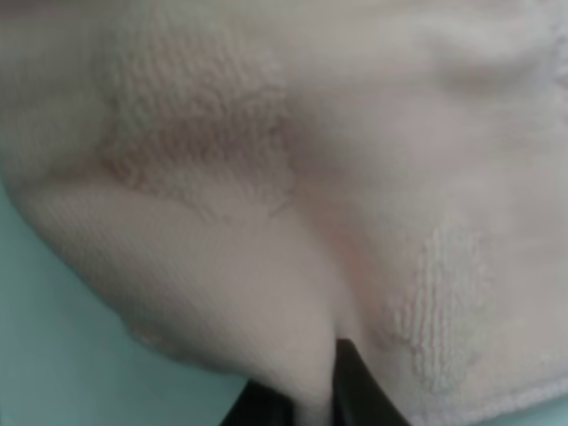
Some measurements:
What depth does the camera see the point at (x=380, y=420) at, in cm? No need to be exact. 9 cm
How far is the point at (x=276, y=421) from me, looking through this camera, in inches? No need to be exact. 3 in
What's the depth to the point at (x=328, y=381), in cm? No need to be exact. 10 cm
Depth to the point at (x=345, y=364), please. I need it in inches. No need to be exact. 4 in
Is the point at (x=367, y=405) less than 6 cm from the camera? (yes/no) No
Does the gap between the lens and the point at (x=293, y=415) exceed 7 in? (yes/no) No
